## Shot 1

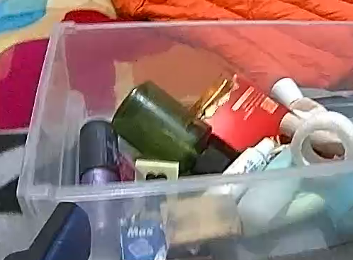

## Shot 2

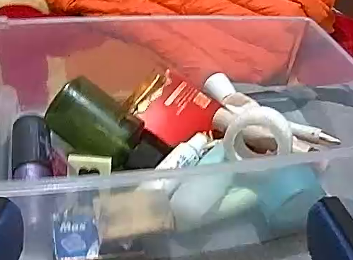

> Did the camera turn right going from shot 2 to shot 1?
no
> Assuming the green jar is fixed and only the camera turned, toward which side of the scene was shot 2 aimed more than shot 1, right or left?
right
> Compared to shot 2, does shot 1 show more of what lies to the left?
yes
